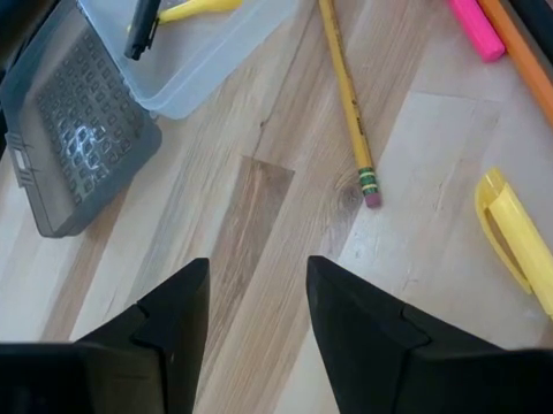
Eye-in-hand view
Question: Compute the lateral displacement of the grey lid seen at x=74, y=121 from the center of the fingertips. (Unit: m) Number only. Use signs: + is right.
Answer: -0.157

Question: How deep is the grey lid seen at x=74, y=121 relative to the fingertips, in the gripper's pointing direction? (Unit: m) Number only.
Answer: 0.268

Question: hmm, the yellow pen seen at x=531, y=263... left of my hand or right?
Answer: right

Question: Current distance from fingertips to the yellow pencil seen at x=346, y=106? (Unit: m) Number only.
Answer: 0.140

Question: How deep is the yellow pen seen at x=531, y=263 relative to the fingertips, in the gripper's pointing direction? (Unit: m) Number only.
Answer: 0.036

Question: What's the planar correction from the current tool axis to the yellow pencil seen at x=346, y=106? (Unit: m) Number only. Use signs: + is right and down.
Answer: (0.057, -0.039)

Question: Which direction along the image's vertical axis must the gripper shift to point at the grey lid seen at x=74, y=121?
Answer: up

